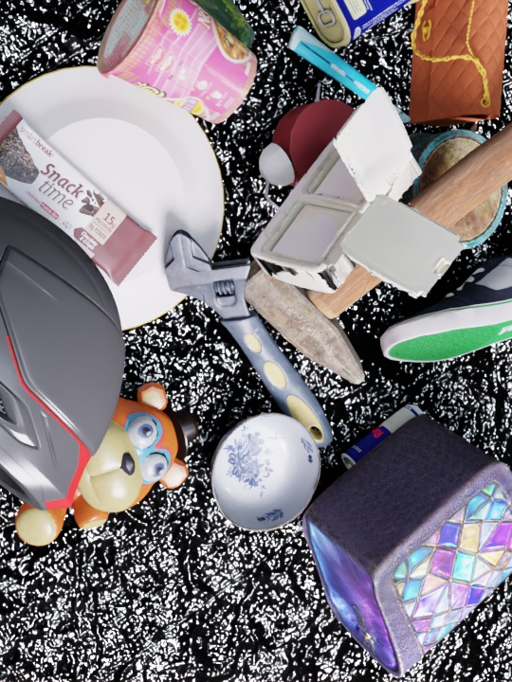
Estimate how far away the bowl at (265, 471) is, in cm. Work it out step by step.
Opposite edges: (265, 413), (265, 531)
True size across the view ≈ 11.4 cm
Apparent size = 531 - 413 = 118 px
Focal length ≈ 870 px
Depth = focal length · true size / apparent size = 870 · 11.4 / 118 = 84.1 cm
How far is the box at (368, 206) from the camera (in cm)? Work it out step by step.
Opposite edges: (395, 107), (267, 273)
True size across the view ≈ 16.6 cm
Apparent size = √((395 - 267)² + (273 - 107)²) = 210 px
Depth = focal length · true size / apparent size = 870 · 16.6 / 210 = 68.8 cm
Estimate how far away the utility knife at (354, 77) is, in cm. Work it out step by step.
Opposite edges: (291, 35), (409, 122)
True size across the view ≈ 14.0 cm
Apparent size = √((409 - 291)² + (122 - 35)²) = 147 px
Depth = focal length · true size / apparent size = 870 · 14.0 / 147 = 82.9 cm
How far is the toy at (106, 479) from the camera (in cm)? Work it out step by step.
Opposite edges: (165, 390), (25, 543)
True size across the view ≈ 17.9 cm
Apparent size = √((165 - 25)² + (543 - 390)²) = 207 px
Depth = focal length · true size / apparent size = 870 · 17.9 / 207 = 75.2 cm
